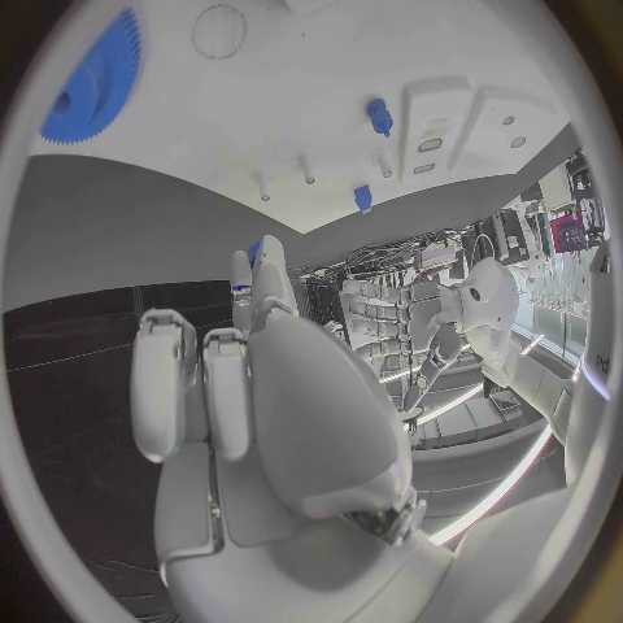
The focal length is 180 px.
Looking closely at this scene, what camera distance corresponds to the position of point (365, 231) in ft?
1.241

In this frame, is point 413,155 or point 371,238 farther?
point 371,238

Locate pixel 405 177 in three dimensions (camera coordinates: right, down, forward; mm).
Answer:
(113, -122, 157)

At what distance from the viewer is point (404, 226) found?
0.382 m

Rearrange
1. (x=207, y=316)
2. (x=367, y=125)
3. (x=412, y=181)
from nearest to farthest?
(x=367, y=125) → (x=412, y=181) → (x=207, y=316)

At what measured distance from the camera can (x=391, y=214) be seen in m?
0.295

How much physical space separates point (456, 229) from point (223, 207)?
696 mm

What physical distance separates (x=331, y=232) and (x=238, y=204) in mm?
217

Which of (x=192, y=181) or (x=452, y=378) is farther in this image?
(x=452, y=378)

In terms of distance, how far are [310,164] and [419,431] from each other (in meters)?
4.111

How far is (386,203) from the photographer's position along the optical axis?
24.7cm

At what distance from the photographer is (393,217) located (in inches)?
12.22

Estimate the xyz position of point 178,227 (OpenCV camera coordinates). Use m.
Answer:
(-0.147, -0.078, 0.162)

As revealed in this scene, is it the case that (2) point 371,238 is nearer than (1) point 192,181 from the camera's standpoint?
No

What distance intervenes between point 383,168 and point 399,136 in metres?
0.030

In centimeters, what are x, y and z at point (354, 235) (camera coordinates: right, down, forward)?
(11.8, -14.6, 39.4)

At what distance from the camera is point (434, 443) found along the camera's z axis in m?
2.490

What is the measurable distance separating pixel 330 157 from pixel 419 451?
385.4 cm

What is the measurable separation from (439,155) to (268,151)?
0.164m

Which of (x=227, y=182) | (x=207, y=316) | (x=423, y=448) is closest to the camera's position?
(x=227, y=182)

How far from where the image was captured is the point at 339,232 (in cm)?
35.3

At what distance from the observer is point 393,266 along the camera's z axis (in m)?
0.644

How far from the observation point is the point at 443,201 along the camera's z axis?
0.251 meters
